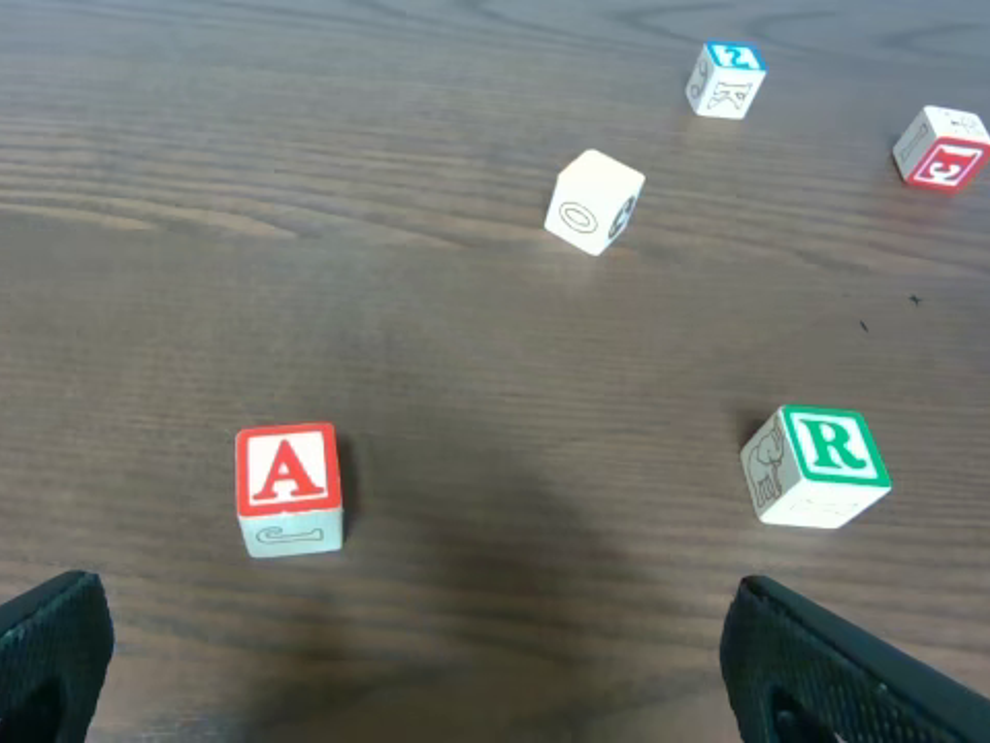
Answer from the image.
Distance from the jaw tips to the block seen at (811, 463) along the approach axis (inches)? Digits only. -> 4.3
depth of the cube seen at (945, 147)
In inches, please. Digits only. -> 13.7
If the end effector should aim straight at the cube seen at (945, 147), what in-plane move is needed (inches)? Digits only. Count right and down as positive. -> [11.0, -1.0]
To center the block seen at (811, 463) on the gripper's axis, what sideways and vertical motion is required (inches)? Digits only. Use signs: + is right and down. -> [5.1, 1.9]
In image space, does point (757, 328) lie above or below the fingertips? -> above
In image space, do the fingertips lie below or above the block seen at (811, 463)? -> below
